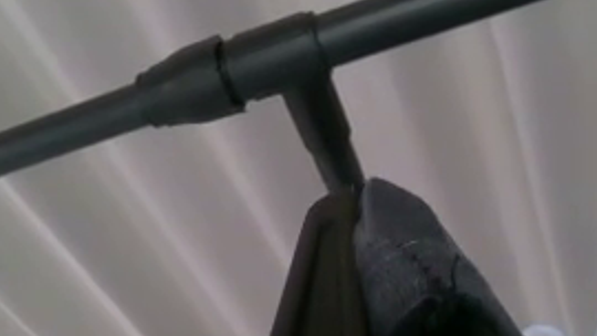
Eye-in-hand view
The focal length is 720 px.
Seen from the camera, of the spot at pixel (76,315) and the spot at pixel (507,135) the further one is the spot at pixel (76,315).
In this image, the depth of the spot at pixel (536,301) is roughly one hundred thirty-nine centimetres.
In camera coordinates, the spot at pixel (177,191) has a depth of one hundred twenty-four centimetres.
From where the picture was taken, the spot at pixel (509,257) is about one hundred thirty-four centimetres away.
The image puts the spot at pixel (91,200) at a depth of one hundred twenty-six centimetres.
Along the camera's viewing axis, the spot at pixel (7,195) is one hundred twenty-one centimetres out.
